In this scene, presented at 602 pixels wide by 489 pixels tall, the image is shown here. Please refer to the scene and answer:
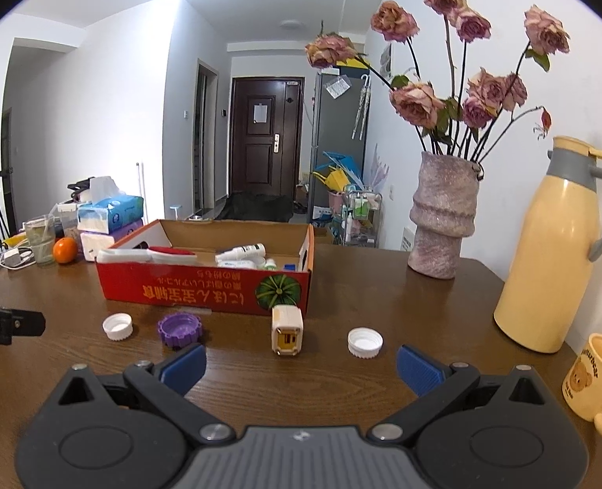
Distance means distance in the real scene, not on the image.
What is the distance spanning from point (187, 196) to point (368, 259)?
3.151m

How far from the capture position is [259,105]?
4.340 meters

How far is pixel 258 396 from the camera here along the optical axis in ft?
0.815

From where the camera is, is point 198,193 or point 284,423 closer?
point 284,423

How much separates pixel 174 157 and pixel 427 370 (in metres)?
3.230

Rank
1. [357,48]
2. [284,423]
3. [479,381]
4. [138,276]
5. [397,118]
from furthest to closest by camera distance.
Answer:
[357,48]
[397,118]
[138,276]
[284,423]
[479,381]

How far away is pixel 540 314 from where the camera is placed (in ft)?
0.985

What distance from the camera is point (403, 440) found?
4.9 centimetres

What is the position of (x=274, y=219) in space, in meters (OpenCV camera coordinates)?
(-0.161, -0.151, 1.777)

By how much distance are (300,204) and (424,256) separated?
12.535 ft

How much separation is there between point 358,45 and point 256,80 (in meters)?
1.831

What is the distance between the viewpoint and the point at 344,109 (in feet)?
9.159

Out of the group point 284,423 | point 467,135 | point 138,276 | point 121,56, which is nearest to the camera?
point 284,423

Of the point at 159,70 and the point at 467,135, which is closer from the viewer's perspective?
the point at 467,135

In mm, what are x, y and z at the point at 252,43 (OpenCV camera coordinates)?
(-746, -3179, 3761)

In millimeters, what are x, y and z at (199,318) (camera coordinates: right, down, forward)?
(-123, 87, 332)

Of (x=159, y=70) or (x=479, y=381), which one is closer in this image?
(x=479, y=381)

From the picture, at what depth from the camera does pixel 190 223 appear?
57.4cm

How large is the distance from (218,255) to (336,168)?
2.342 meters

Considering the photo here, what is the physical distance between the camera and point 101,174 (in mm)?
2551

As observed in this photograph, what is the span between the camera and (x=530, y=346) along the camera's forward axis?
310mm

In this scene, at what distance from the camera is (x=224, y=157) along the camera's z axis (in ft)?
14.610

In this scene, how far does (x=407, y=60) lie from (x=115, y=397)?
196.0cm
